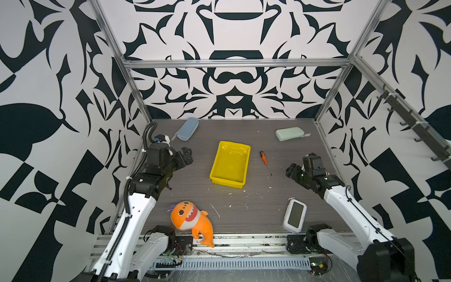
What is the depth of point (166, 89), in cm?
110.0
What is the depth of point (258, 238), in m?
0.78
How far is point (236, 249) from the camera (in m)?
0.74
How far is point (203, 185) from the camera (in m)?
0.93
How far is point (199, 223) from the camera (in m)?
0.75
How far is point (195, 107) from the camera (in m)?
1.20
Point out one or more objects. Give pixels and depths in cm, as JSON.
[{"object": "white tablet device", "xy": [295, 211], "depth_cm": 80.3}]
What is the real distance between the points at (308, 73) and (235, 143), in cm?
58.6
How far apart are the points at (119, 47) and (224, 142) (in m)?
0.73
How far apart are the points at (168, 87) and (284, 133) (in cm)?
76.5
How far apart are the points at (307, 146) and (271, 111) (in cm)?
33.1
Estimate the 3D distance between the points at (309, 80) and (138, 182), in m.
1.04
